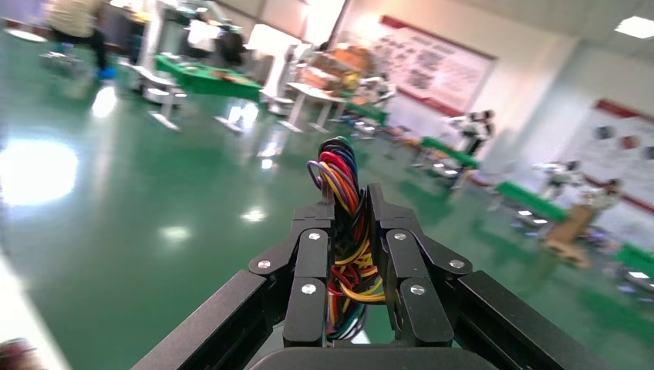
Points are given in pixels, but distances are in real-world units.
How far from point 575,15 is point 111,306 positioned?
5803 mm

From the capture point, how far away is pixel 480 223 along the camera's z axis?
4.17m

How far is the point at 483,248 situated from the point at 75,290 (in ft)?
11.34

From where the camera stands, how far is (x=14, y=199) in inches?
69.20

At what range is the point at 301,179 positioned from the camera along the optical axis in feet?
10.65

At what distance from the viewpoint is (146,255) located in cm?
174.7

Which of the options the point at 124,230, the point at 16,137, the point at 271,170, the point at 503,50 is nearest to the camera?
the point at 124,230

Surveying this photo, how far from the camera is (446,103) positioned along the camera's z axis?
5.36 meters

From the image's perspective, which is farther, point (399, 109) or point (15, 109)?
point (399, 109)

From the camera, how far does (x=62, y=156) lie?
2234 mm

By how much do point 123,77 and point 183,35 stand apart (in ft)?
2.95

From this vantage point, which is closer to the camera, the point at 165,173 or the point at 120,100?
the point at 165,173

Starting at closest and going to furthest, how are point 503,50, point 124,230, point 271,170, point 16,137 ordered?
point 124,230
point 16,137
point 271,170
point 503,50

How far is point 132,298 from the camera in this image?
149.7 cm

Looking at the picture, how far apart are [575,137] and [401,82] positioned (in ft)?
8.75

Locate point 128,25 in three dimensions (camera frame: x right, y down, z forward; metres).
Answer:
(-2.543, -2.063, 4.215)

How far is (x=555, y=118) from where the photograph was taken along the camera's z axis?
4770 mm

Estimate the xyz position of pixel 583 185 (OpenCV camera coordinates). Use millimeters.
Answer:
(3452, -45, 4526)

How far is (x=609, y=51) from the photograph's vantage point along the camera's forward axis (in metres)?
4.36

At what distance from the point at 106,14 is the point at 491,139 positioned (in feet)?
18.05

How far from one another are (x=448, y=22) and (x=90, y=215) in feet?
17.46

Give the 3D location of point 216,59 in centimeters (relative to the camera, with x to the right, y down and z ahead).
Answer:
(-184.2, -210.5, 546.1)
